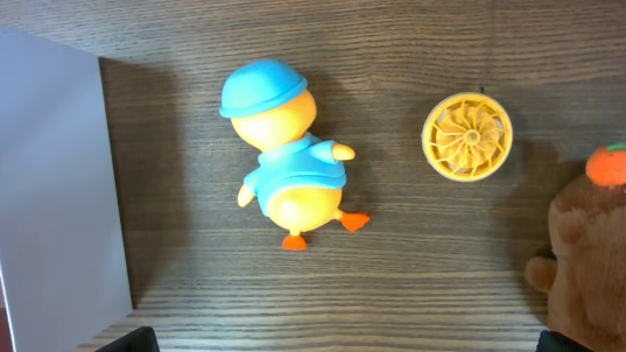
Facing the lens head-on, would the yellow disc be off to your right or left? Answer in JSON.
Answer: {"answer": "left"}
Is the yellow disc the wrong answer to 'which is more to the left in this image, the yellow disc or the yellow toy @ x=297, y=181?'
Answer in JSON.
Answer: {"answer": "yes"}
